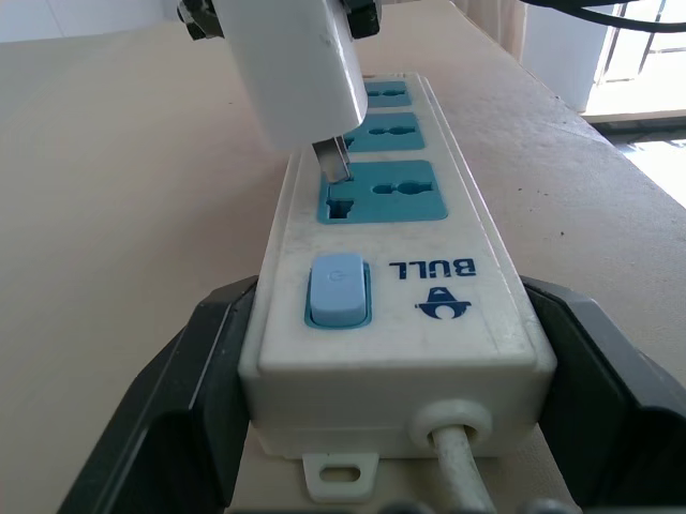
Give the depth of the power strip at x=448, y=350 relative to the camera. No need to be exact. approx. 7 cm
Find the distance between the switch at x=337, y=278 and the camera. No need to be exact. approx. 9 cm
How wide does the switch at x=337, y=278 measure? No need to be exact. approx. 1 cm
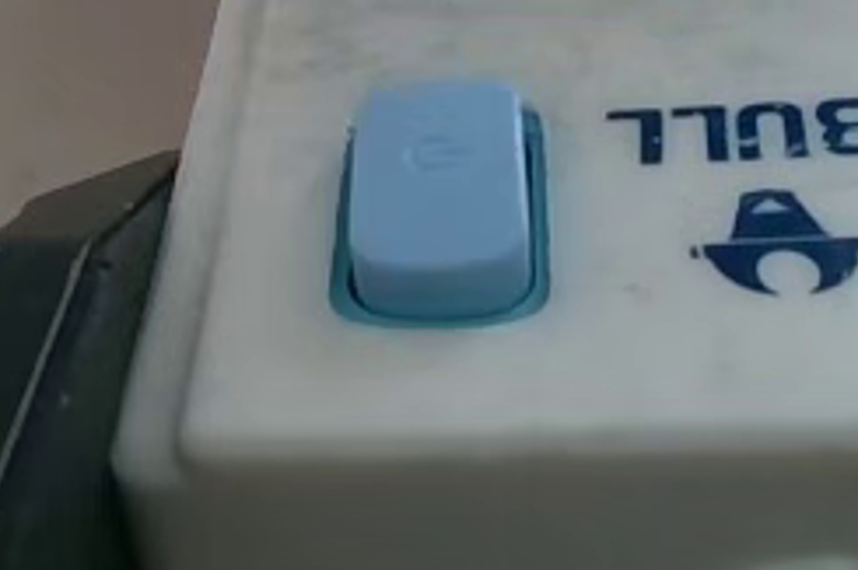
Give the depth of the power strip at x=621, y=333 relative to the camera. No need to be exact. approx. 8 cm
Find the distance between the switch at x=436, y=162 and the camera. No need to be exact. approx. 8 cm
